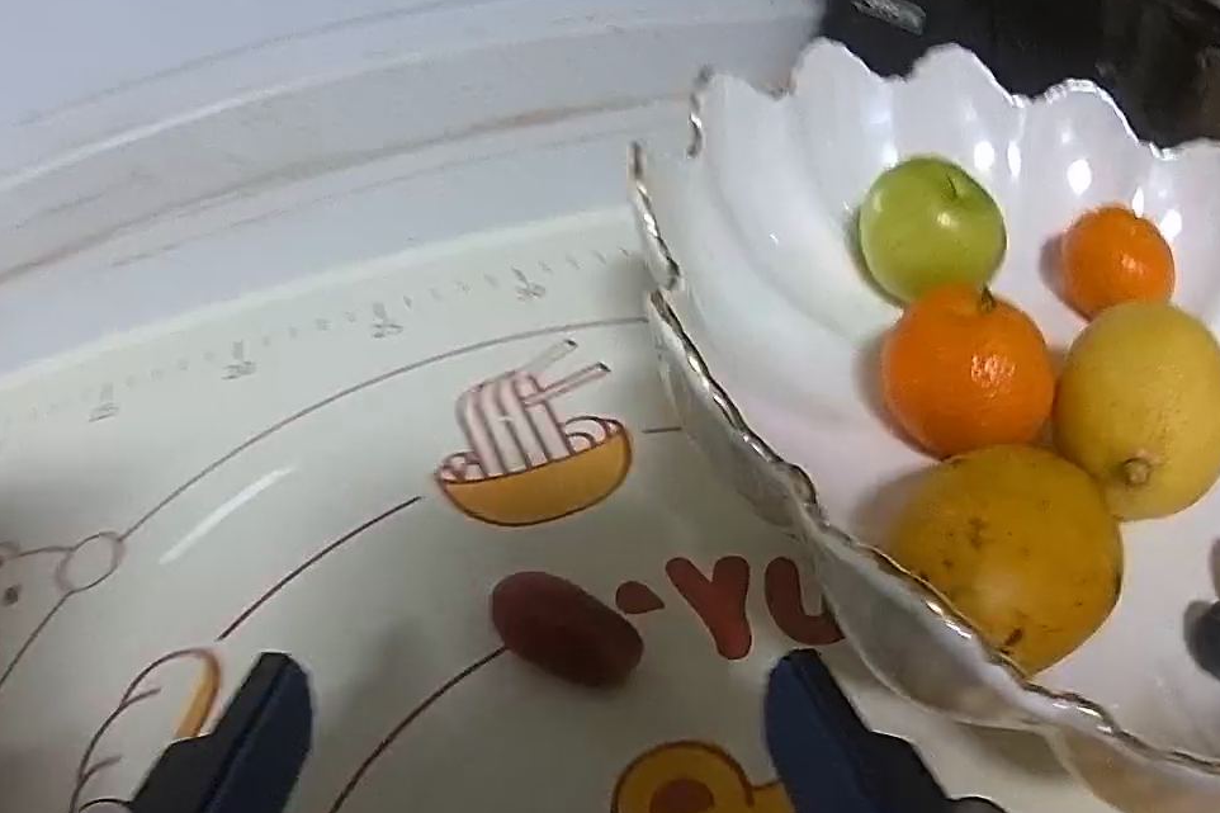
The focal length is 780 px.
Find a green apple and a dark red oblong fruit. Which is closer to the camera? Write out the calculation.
Green apple: at (928, 228), depth ≈ 20.5 cm
Dark red oblong fruit: at (564, 628), depth ≈ 16.3 cm
Compare the depths: 16.3 < 20.5
Closer to the camera: dark red oblong fruit
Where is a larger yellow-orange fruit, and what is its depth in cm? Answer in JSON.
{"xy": [1008, 552], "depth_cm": 12.0}
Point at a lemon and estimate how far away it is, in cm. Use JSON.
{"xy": [1148, 406], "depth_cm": 14.0}
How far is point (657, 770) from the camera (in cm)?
14.8
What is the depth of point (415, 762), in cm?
15.2
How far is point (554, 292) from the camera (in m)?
0.258
